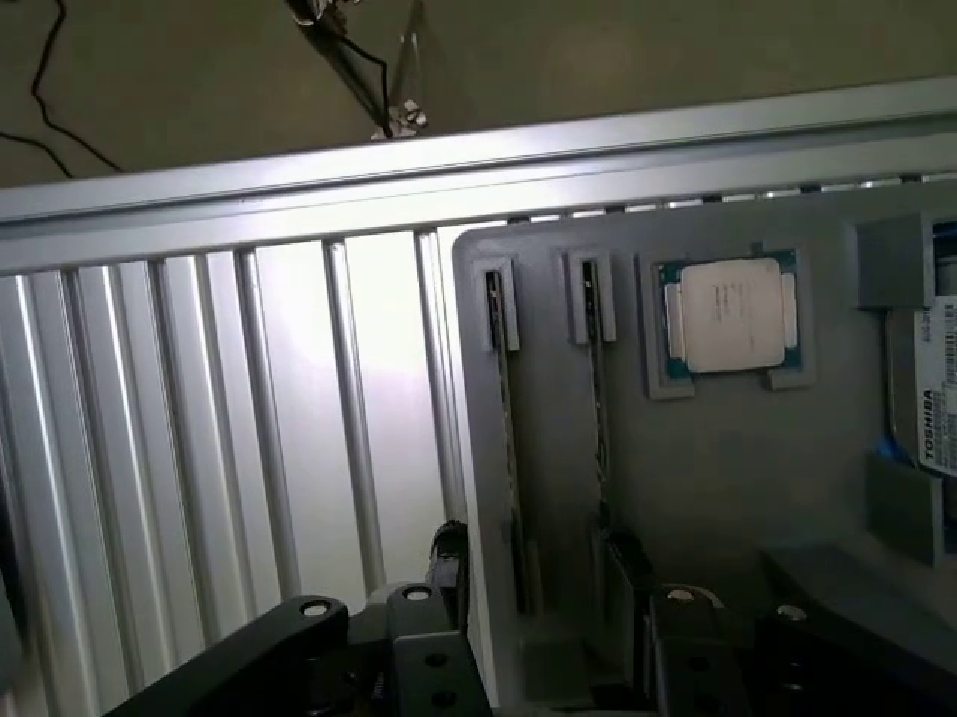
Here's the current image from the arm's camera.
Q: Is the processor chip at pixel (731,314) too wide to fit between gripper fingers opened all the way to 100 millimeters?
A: no
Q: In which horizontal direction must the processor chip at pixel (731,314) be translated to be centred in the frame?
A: left
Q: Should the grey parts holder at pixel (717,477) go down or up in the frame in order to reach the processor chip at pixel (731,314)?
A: up
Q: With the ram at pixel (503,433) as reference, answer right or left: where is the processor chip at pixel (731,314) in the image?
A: right
